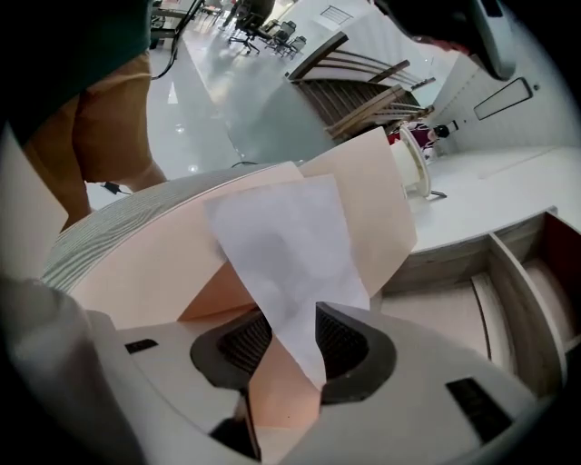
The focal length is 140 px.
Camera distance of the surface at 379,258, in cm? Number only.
27.1
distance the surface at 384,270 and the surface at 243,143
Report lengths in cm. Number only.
125.1
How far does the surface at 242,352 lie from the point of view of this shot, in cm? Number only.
6.3
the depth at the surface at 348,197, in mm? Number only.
231
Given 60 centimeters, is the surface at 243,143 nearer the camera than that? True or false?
false
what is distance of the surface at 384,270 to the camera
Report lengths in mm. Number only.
281
